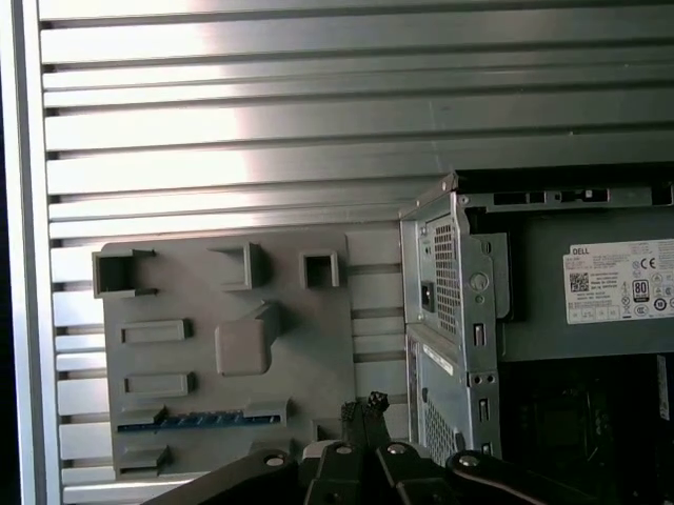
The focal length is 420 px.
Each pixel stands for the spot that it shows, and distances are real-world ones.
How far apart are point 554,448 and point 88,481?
414 millimetres

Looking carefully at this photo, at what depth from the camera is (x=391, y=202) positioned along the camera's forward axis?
1.246 ft

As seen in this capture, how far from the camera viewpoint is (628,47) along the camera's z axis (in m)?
0.385

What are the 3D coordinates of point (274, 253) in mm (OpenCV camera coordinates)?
(-55, -5, 373)

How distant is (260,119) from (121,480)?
34.9 centimetres

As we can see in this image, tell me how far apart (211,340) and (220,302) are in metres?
0.035

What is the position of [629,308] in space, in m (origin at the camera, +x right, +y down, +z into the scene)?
(0.159, 0.028, 0.224)

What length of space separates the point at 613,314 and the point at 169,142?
14.35 inches

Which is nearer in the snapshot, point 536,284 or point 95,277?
point 536,284

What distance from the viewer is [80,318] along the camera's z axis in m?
0.373

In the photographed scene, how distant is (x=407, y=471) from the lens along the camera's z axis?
0.331 feet

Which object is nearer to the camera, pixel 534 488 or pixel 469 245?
pixel 534 488

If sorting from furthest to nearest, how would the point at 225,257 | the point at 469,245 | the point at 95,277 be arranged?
the point at 225,257, the point at 95,277, the point at 469,245

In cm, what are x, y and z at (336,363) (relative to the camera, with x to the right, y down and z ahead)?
(0.1, 9.4, 37.2)

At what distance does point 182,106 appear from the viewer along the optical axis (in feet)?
1.239

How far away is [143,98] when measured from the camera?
0.377 metres

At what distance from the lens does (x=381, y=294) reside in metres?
0.379

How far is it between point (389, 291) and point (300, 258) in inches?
3.70

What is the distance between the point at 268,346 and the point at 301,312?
136 millimetres

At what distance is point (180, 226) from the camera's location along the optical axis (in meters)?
0.376

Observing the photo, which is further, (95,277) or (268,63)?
(268,63)

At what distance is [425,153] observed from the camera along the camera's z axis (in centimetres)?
38.1

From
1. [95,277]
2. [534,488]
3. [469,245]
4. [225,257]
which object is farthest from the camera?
[225,257]
